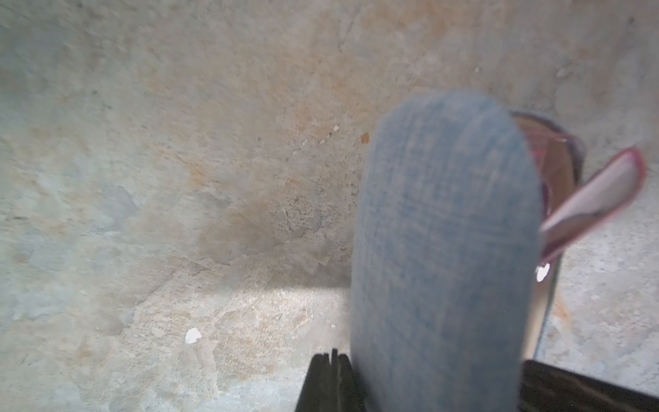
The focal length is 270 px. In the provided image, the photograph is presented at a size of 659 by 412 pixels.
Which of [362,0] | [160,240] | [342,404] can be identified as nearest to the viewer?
[342,404]

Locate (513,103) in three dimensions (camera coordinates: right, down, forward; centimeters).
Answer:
(6.8, -3.5, 9.8)

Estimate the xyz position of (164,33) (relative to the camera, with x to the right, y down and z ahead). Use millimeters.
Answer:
(-56, -54, 92)

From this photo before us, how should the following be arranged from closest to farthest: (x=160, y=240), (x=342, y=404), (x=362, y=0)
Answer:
1. (x=342, y=404)
2. (x=362, y=0)
3. (x=160, y=240)

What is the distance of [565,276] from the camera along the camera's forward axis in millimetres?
117

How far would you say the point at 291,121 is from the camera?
0.326ft

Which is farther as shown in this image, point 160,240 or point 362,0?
point 160,240

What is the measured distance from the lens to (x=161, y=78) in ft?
0.313

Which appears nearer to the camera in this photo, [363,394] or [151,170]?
[363,394]

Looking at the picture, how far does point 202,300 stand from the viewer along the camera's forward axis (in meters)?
0.120

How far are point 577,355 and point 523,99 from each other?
0.125 m

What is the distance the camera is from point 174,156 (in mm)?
103

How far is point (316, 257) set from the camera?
11.4 cm

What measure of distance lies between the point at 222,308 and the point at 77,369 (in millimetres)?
81

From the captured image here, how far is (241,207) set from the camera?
0.355ft

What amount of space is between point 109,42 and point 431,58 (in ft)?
0.363

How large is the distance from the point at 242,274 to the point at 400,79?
0.097m

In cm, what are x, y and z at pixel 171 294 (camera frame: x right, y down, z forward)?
(-7.0, 3.7, 11.9)

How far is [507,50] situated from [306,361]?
147mm

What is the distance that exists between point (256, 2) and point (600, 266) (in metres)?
0.173

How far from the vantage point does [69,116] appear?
9.9cm

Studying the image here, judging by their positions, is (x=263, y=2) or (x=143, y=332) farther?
(x=143, y=332)

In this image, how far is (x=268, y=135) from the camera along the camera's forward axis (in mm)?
101
